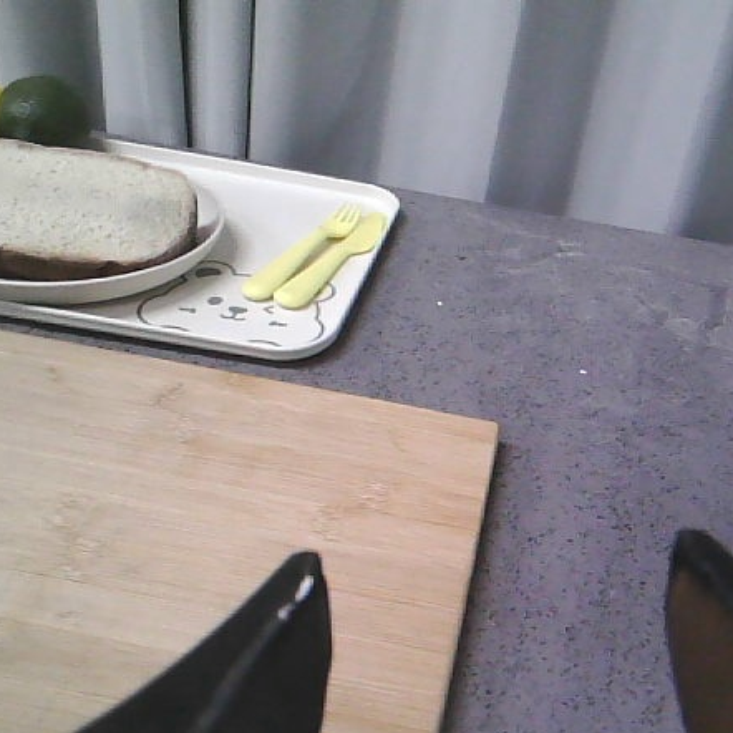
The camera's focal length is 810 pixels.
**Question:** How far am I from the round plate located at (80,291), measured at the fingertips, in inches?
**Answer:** 17.6 inches

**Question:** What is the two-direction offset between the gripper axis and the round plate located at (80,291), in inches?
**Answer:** left 9.7 inches, then down 2.0 inches

